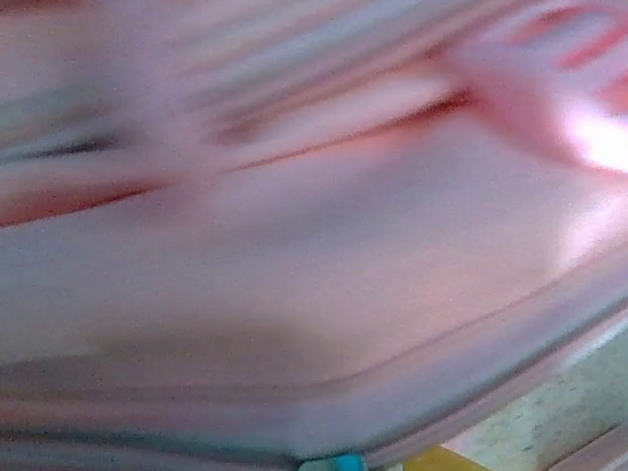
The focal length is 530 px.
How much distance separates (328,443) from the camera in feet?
0.25

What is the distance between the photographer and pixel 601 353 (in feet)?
0.86

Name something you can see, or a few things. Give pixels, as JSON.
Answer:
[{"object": "bag", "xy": [303, 242]}]

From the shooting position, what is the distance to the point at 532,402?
0.23 metres

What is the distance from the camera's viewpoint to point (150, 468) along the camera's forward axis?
7.1 centimetres

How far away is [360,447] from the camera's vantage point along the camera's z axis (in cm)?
7.7

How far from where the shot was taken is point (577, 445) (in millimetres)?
237

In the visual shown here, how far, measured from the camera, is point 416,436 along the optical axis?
0.254 feet

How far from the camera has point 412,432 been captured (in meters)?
0.08
